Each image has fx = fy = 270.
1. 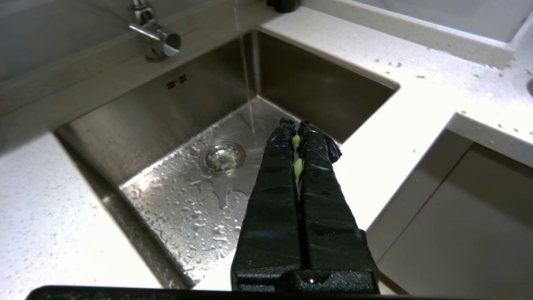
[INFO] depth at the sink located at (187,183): 62.1 centimetres.
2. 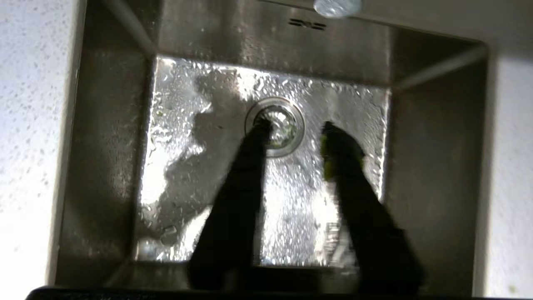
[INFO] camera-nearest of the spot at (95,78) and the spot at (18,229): The spot at (18,229).
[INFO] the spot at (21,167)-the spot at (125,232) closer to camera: The spot at (21,167).
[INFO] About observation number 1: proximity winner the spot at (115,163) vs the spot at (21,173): The spot at (21,173).
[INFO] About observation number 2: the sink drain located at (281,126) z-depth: 52.0 centimetres.
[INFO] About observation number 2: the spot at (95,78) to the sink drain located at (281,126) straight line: 30.8 centimetres.
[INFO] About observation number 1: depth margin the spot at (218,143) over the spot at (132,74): 14.6 centimetres.
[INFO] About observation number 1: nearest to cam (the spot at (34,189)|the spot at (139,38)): The spot at (34,189).
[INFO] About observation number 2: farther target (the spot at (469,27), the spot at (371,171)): The spot at (371,171).
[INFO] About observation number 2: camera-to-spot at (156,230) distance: 48.3 centimetres.
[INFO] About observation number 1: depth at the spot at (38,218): 34.6 centimetres.
